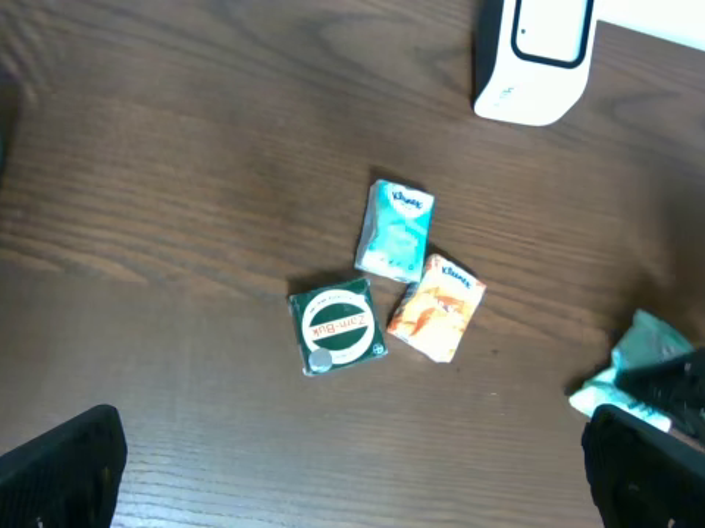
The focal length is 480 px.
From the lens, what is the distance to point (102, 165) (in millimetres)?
369

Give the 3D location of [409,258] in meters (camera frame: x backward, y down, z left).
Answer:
(-0.377, -0.004, -0.044)

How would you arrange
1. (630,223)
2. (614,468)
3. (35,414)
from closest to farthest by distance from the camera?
(614,468)
(35,414)
(630,223)

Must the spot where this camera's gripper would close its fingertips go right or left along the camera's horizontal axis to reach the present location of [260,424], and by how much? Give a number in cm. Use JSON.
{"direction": "left", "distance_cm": 6.8}

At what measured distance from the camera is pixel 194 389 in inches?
13.91

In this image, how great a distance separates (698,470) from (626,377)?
402 mm

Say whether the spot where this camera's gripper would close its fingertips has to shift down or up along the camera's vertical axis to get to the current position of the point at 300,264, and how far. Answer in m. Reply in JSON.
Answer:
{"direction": "up", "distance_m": 0.033}

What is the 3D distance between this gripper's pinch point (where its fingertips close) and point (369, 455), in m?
0.301

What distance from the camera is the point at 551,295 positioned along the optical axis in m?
0.436

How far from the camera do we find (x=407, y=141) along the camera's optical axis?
1.422 ft

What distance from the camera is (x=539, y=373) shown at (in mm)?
419

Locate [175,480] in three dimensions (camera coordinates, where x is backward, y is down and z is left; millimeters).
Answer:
(-339, 155, 127)

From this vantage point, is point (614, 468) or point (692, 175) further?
point (692, 175)

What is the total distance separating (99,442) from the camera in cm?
9.0

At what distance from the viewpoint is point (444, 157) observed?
1.439 ft

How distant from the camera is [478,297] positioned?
389 millimetres

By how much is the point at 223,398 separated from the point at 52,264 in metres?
0.160

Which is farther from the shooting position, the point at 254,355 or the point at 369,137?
the point at 369,137

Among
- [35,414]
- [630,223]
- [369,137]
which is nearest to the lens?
[35,414]

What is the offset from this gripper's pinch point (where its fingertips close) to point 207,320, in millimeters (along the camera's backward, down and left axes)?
(-270, 9, 110)

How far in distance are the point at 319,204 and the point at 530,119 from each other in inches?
8.74

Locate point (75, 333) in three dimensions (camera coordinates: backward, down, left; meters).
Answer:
(-0.343, 0.051, 0.201)

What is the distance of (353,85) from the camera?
432 mm

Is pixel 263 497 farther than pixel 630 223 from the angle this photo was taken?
No

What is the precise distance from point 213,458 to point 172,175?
22.0 cm

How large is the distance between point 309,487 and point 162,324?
0.543 feet

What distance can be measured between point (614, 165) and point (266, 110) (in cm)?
34.8
